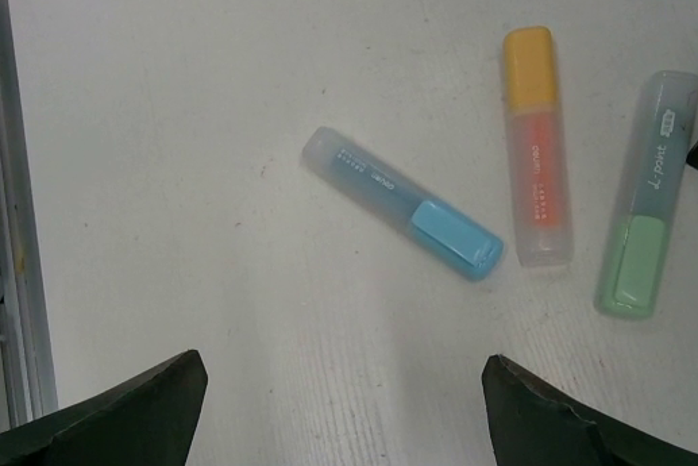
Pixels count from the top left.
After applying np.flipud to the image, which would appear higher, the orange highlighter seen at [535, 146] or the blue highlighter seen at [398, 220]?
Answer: the blue highlighter
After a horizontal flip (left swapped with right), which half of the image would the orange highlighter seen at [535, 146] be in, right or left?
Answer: left
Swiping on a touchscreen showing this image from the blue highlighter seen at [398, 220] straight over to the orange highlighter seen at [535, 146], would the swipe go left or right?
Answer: right
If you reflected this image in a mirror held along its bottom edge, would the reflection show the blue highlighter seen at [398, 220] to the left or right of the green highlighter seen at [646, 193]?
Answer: left
